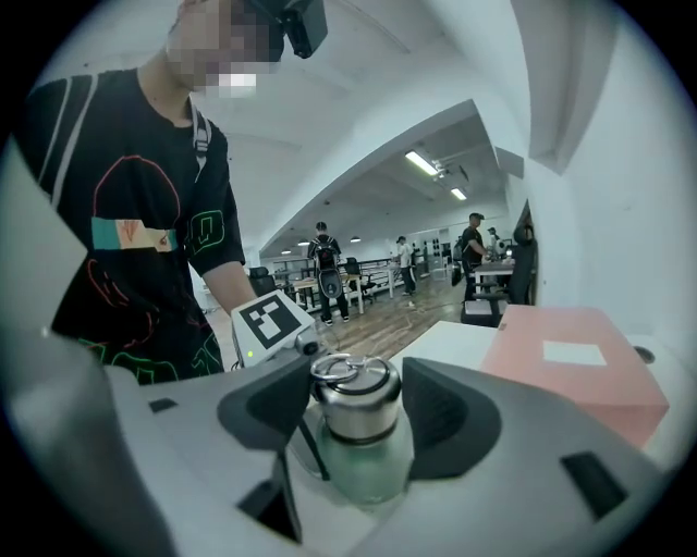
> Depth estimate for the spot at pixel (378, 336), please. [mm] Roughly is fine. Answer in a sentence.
The spot at pixel (378, 336) appears at a camera distance of 2065 mm.
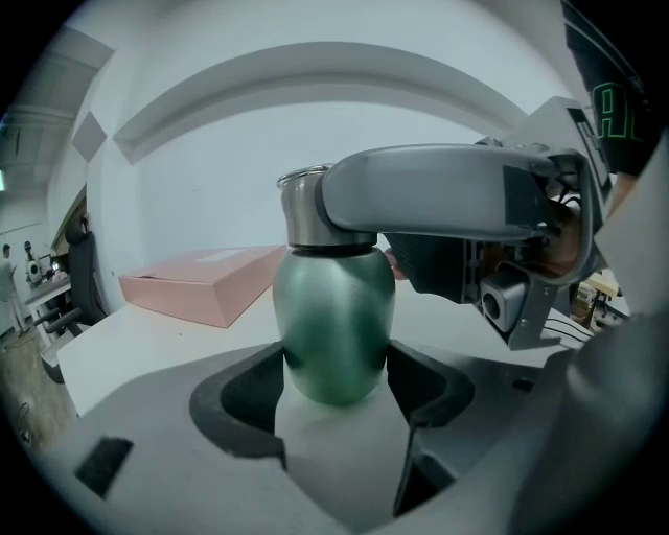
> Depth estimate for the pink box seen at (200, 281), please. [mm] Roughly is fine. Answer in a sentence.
The pink box seen at (200, 281) appears at a camera distance of 145 mm.
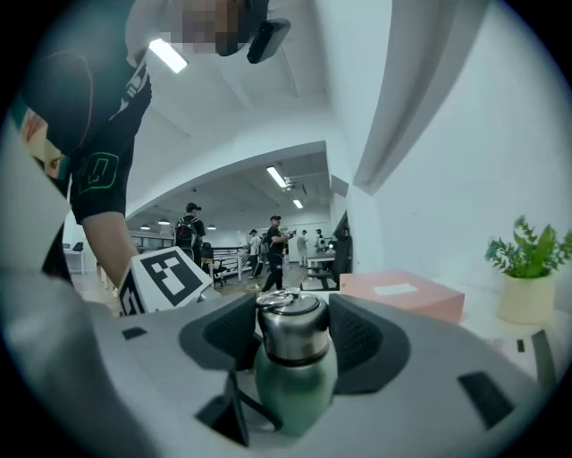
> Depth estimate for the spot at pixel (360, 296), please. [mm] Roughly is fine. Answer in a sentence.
The spot at pixel (360, 296) appears at a camera distance of 249 mm.
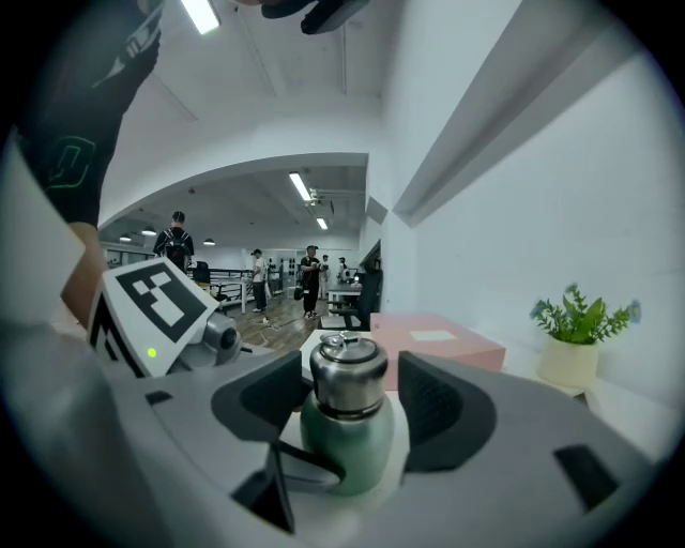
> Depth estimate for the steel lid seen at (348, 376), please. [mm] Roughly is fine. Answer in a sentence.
The steel lid seen at (348, 376) appears at a camera distance of 77 mm.
